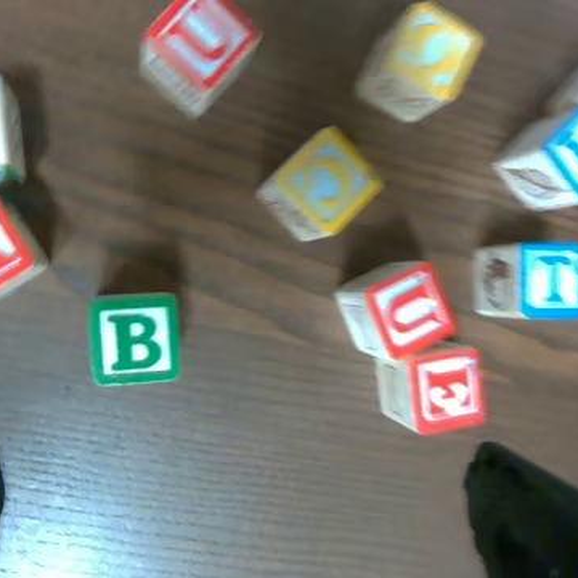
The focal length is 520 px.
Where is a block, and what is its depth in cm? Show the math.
Pixel: (325, 183)
Edge pixels: (292, 157), (350, 219)
Apparent span = √((350 − 292)² + (219 − 157)²) = 85 px
Actual span ≈ 3.1 cm
Depth = focal length × actual span / apparent span = 520 × 3.1 / 85 = 19.0 cm
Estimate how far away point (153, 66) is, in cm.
19.6
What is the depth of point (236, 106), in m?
0.215
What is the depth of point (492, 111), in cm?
23.7
